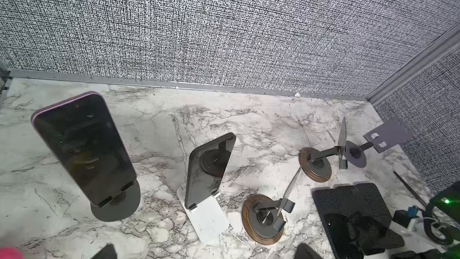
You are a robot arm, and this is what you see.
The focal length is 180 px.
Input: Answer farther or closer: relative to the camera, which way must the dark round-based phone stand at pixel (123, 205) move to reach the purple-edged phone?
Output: closer
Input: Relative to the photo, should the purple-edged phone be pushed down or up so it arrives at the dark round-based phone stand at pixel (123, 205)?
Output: down
